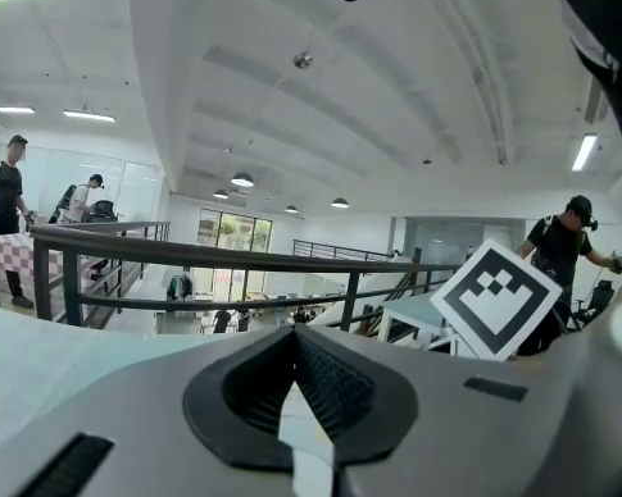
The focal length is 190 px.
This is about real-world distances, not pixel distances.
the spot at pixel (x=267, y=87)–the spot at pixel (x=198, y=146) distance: 2.90 m.
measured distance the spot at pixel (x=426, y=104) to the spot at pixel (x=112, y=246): 4.17 m.
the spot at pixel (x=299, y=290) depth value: 7.09 m.
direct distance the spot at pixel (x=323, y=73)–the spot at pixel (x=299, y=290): 6.41 m.
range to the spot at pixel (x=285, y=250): 6.69 m.
